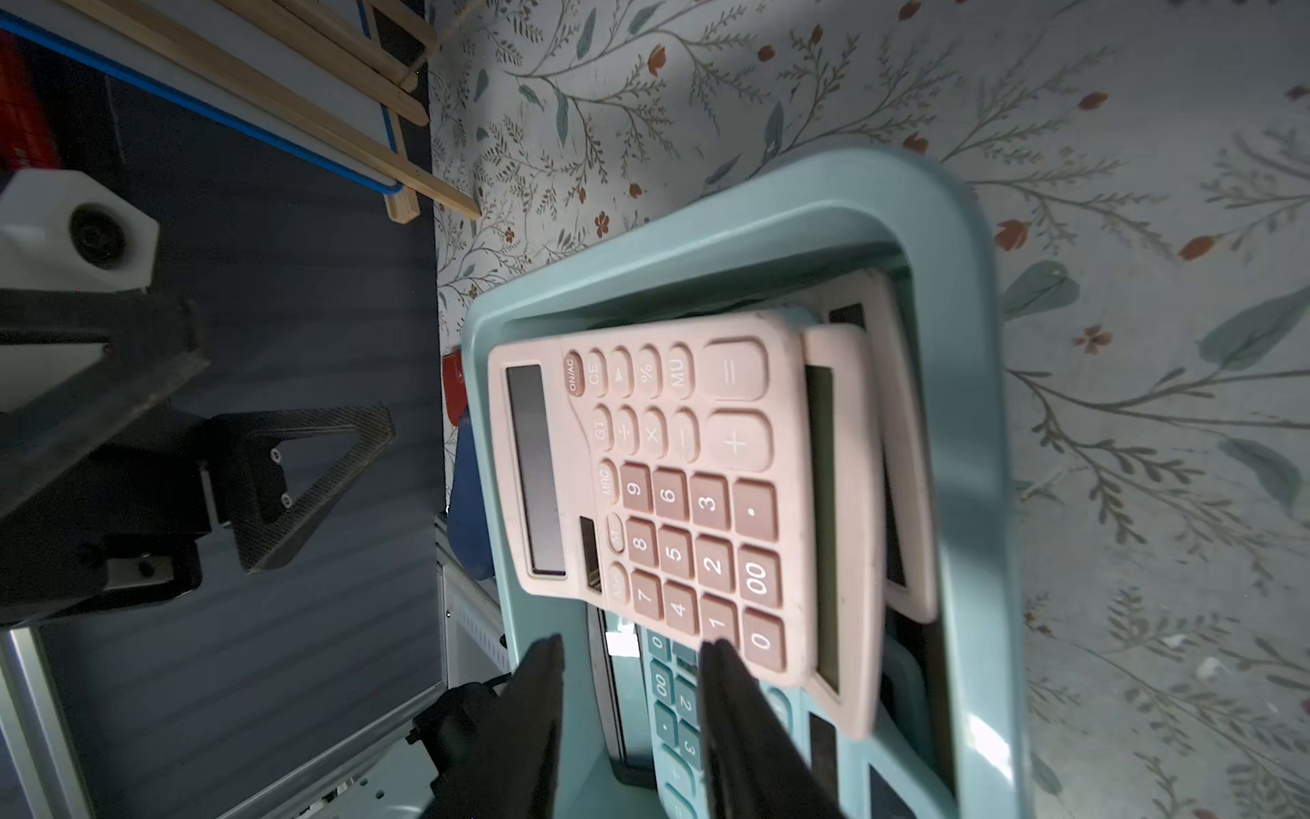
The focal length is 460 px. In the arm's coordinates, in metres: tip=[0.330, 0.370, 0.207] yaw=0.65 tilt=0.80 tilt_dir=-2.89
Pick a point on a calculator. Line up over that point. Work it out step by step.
Calculator: pixel (688, 448)
Going straight down, the gripper lands at: (781, 551)
Error right in the picture ≈ -0.033 m
Error up in the picture ≈ 0.024 m
Picture right, in the arm's axes = (cos(yaw), sin(yaw)) = (cos(0.65), sin(0.65)) = (0.796, 0.605)
Picture up, in the arm's axes = (-sin(yaw), cos(yaw)) = (-0.605, 0.796)
Move = error right × picture right + error up × picture up = -0.033 × (0.796, 0.605) + 0.024 × (-0.605, 0.796) = (-0.041, -0.001) m
Goal = tip + move = (0.330, 0.370) + (-0.041, -0.001) = (0.289, 0.369) m
Distance to move = √((-0.041)² + (-0.001)²) = 0.041 m
Lined up to begin with (within 0.02 m)? 0.041 ≥ 0.02, so no
